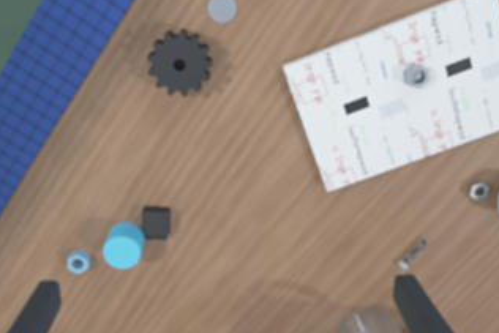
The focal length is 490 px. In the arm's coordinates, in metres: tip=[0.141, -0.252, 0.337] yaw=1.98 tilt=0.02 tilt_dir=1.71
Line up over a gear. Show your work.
Gear: at (180, 73)
Where the gripper would land: (217, 77)
Offset right in the image ≈ -0.031 m
Offset up in the image ≈ 0.009 m
Image right, in the arm's axes = (cos(yaw), sin(yaw)) = (cos(1.98), sin(1.98)) = (-0.398, 0.917)
Image up, in the arm's axes = (-sin(yaw), cos(yaw)) = (-0.917, -0.398)
Move = offset right · image right + offset up · image up = -0.031 · (-0.398, 0.917) + 0.009 · (-0.917, -0.398) = (0.004, -0.032) m
Goal = tip + move = (0.141, -0.252) + (0.004, -0.032) = (0.145, -0.284) m
Distance to move = √(0.004² + (-0.032)²) = 0.032 m
Lined up before moving (within 0.02 m)? 0.032 ≥ 0.02, so no
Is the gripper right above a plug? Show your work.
Plug: at (155, 223)
Where the gripper would land: (217, 77)
Offset right in the image ≈ -0.063 m
Offset up in the image ≈ -0.137 m
Image right, in the arm's axes = (cos(yaw), sin(yaw)) = (cos(1.98), sin(1.98)) = (-0.398, 0.917)
Image up, in the arm's axes = (-sin(yaw), cos(yaw)) = (-0.917, -0.398)
Move = offset right · image right + offset up · image up = -0.063 · (-0.398, 0.917) + (-0.137) · (-0.917, -0.398) = (0.151, -0.003) m
Goal = tip + move = (0.141, -0.252) + (0.151, -0.003) = (0.292, -0.255) m
Distance to move = √(0.151² + (-0.003)²) = 0.151 m
Lined up (within 0.02 m)? 0.151 ≥ 0.02, so no
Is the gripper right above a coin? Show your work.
Coin: at (221, 7)
Where the gripper would land: (217, 77)
Offset right in the image ≈ 0.004 m
Offset up in the image ≈ 0.060 m
Image right, in the arm's axes = (cos(yaw), sin(yaw)) = (cos(1.98), sin(1.98)) = (-0.398, 0.917)
Image up, in the arm's axes = (-sin(yaw), cos(yaw)) = (-0.917, -0.398)
Move = offset right · image right + offset up · image up = 0.004 · (-0.398, 0.917) + 0.060 · (-0.917, -0.398) = (-0.057, -0.020) m
Goal = tip + move = (0.141, -0.252) + (-0.057, -0.020) = (0.084, -0.272) m
Distance to move = √((-0.057)² + (-0.020)²) = 0.060 m
Lined up (within 0.02 m)? 0.060 ≥ 0.02, so no
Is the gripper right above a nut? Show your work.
Nut: at (420, 81)
Where the gripper would land: (217, 77)
Offset right in the image ≈ 0.176 m
Offset up in the image ≈ -0.003 m
Image right, in the arm's axes = (cos(yaw), sin(yaw)) = (cos(1.98), sin(1.98)) = (-0.398, 0.917)
Image up, in the arm's axes = (-sin(yaw), cos(yaw)) = (-0.917, -0.398)
Move = offset right · image right + offset up · image up = 0.176 · (-0.398, 0.917) + (-0.003) · (-0.917, -0.398) = (-0.067, 0.163) m
Goal = tip + move = (0.141, -0.252) + (-0.067, 0.163) = (0.074, -0.089) m
Distance to move = √((-0.067)² + 0.163²) = 0.176 m
Lined up (within 0.02 m)? 0.176 ≥ 0.02, so no
